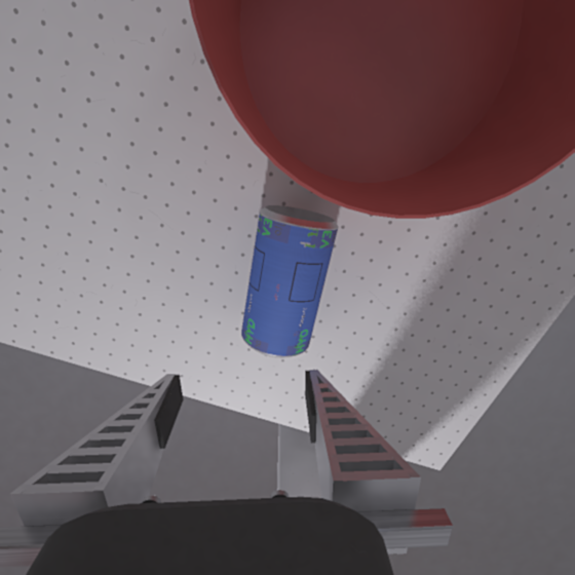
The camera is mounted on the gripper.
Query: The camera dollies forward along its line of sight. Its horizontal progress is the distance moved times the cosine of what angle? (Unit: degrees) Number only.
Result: 68
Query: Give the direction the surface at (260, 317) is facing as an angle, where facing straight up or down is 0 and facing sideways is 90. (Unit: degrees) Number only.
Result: 33
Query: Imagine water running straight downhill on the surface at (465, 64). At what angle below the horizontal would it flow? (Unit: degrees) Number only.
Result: 0
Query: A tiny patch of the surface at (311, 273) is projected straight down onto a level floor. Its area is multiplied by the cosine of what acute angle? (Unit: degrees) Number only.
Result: 30
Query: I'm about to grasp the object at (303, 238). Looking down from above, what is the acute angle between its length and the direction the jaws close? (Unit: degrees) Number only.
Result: 79
